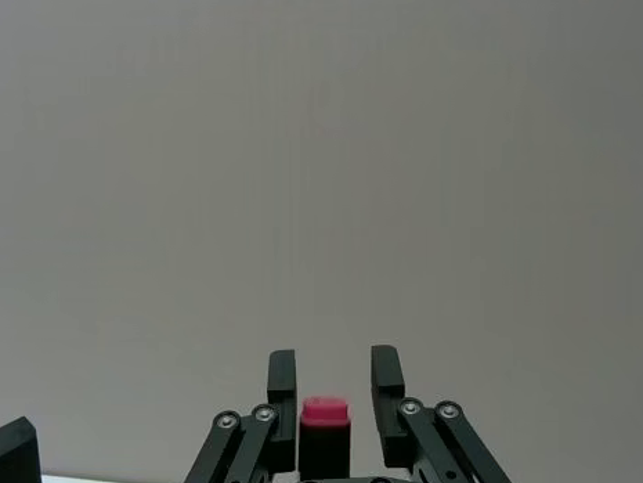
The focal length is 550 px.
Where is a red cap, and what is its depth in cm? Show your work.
Location: (321, 411)
Edges: (302, 411), (347, 411)
Size in pixels = 347 - 302 = 45 px
Actual size ≈ 1.2 cm
Depth = focal length × actual size / size in pixels = 550 × 1.2 / 45 = 14.7 cm
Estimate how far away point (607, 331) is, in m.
0.294
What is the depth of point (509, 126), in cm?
27.6
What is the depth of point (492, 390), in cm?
31.3
